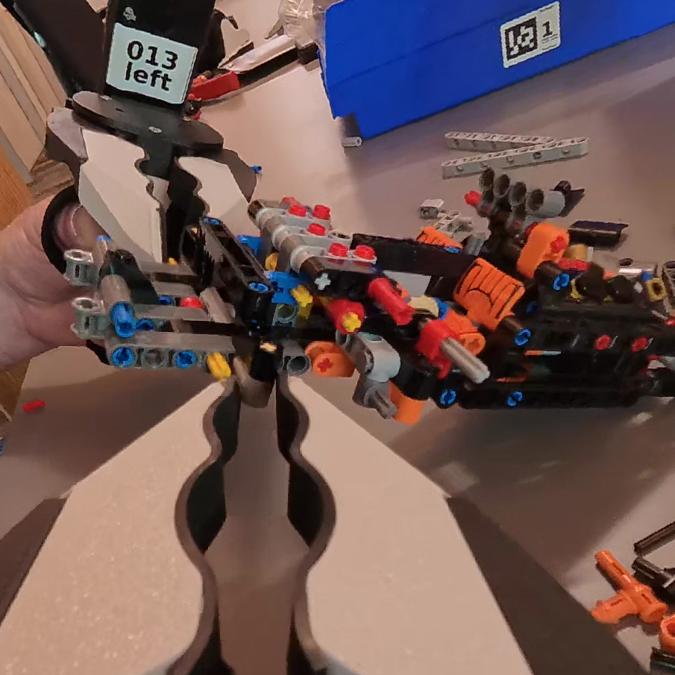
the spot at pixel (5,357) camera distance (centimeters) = 34.7
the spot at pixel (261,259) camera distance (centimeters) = 18.9
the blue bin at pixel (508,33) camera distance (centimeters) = 51.2
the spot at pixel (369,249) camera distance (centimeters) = 17.5
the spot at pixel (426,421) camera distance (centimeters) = 26.8
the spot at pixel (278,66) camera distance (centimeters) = 85.8
